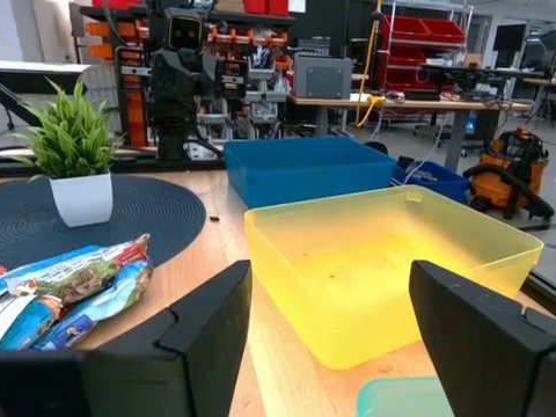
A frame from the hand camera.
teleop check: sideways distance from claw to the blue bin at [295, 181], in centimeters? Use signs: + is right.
-1.2
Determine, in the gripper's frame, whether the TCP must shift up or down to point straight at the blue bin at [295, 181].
down
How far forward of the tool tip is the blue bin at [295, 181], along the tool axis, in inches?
16.3
